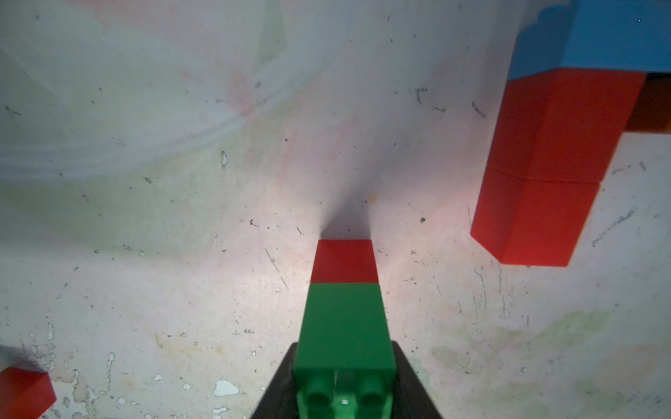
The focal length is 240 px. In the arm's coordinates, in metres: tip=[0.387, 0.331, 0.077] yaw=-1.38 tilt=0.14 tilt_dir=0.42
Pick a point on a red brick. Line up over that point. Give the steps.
Red brick: pixel (344, 261)
Going straight down, the gripper lands at: (343, 266)
Offset right in the image ≈ 0.001 m
Offset up in the image ≈ 0.018 m
Image right, in the arm's axes = (cos(yaw), sin(yaw)) = (cos(-1.38), sin(-1.38)) = (0.190, -0.982)
Image up, in the arm's axes = (-sin(yaw), cos(yaw)) = (0.982, 0.190)
Move = offset right × image right + offset up × image up = 0.001 × (0.190, -0.982) + 0.018 × (0.982, 0.190) = (0.018, 0.002) m
Target = tip + move = (0.387, 0.331) + (0.018, 0.002) = (0.405, 0.333) m
Distance to move = √(0.018² + 0.002²) = 0.018 m
Lined up before moving (within 0.02 m)? 0.018 < 0.02, so yes
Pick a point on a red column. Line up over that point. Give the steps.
Red column: pixel (545, 163)
Going straight down, the gripper lands at: (343, 266)
Offset right in the image ≈ 0.087 m
Offset up in the image ≈ 0.066 m
Image right, in the arm's axes = (cos(yaw), sin(yaw)) = (cos(-1.38), sin(-1.38)) = (0.190, -0.982)
Image up, in the arm's axes = (-sin(yaw), cos(yaw)) = (0.982, 0.190)
Move = offset right × image right + offset up × image up = 0.087 × (0.190, -0.982) + 0.066 × (0.982, 0.190) = (0.081, -0.073) m
Target = tip + move = (0.387, 0.331) + (0.081, -0.073) = (0.468, 0.258) m
Distance to move = √(0.081² + (-0.073)²) = 0.109 m
Lined up before moving (within 0.02 m)? 0.109 ≥ 0.02, so no
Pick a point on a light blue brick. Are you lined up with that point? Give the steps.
Light blue brick: pixel (595, 39)
Going straight down, the gripper lands at: (343, 266)
Offset right in the image ≈ 0.092 m
Offset up in the image ≈ 0.108 m
Image right, in the arm's axes = (cos(yaw), sin(yaw)) = (cos(-1.38), sin(-1.38)) = (0.190, -0.982)
Image up, in the arm's axes = (-sin(yaw), cos(yaw)) = (0.982, 0.190)
Move = offset right × image right + offset up × image up = 0.092 × (0.190, -0.982) + 0.108 × (0.982, 0.190) = (0.124, -0.070) m
Target = tip + move = (0.387, 0.331) + (0.124, -0.070) = (0.511, 0.261) m
Distance to move = √(0.124² + (-0.070)²) = 0.142 m
Lined up (within 0.02 m)? 0.142 ≥ 0.02, so no
